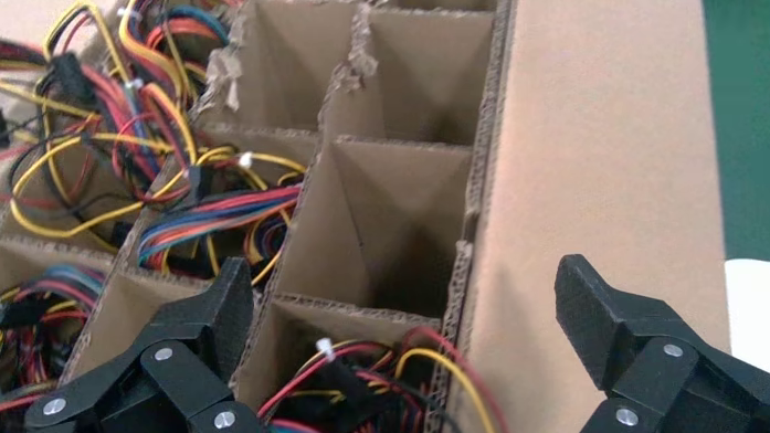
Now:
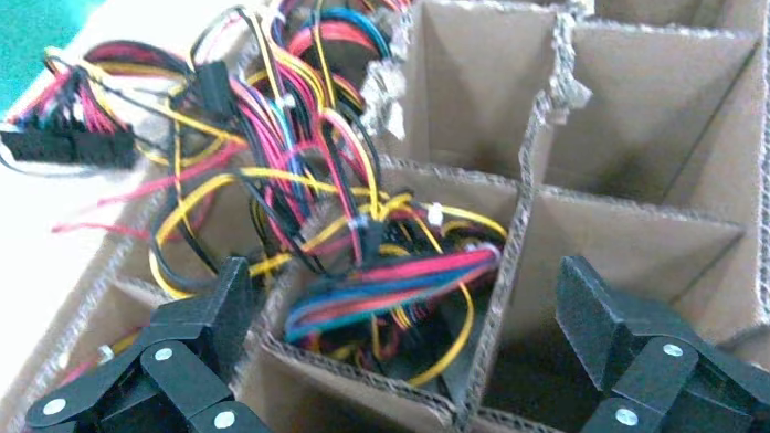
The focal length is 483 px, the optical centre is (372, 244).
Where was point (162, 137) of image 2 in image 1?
[31, 119]
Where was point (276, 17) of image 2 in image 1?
[132, 16]
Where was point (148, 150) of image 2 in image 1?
[18, 131]
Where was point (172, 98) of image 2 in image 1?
[38, 87]
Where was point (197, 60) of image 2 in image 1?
[55, 53]
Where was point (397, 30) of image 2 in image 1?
[233, 22]
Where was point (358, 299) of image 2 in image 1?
[191, 228]
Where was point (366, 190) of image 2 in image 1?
[197, 147]
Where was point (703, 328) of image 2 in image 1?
[463, 232]
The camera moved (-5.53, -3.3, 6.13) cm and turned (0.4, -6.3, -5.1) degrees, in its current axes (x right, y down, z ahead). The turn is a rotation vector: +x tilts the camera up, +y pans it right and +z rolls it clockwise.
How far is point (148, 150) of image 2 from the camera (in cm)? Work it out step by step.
In image 1: (18, 131)
Lens distortion: small
Corrected for the turn = (18, 131) rotated by (-0.4, 6.3, 5.1) degrees = (104, 116)
Parallax in x = 104 - 148 = -44 px
Pixels from centre = 104 - 372 = -268 px
Depth = (focal length * move right - pixels from centre * move ahead) / parallax = (483 * (-5.53) - (-268) * 6.13) / (-44) = (-2670.99 - (-1642.84)) / (-44) = -1028.15 / (-44) = 23.4 cm
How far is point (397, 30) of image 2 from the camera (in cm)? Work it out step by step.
In image 1: (233, 22)
Lens distortion: small
Corrected for the turn = (233, 22) rotated by (-0.4, 6.3, 5.1) degrees = (309, 22)
Parallax in x = 309 - 397 = -88 px
Pixels from centre = 309 - 372 = -63 px
Depth = (focal length * move right - pixels from centre * move ahead) / parallax = (483 * (-5.53) - (-63) * 6.13) / (-88) = (-2670.99 - (-386.19)) / (-88) = -2284.8 / (-88) = 26.0 cm
